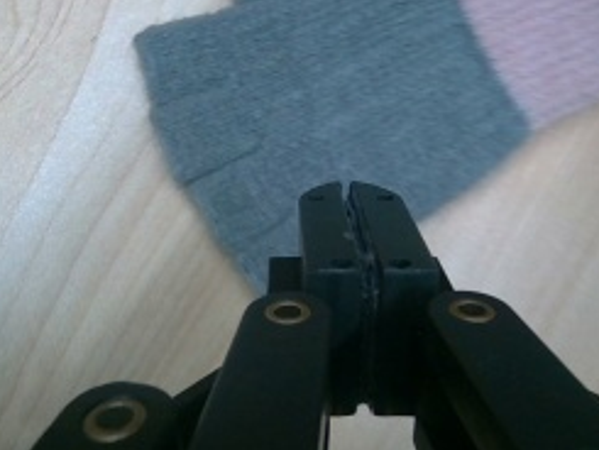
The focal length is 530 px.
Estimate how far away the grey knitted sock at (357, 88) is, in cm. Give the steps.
Physical size: about 10.3 cm
Edges: (177, 172), (470, 36)
Size in pixels = sqrt((470 - 177)^2 + (172 - 36)^2) = 323 px
Distance from the camera = focal length * physical size / size in pixels = 530 * 10.3 / 323 = 16.9 cm
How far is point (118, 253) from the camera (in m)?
0.153
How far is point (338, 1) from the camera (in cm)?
16.7
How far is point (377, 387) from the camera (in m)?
0.084
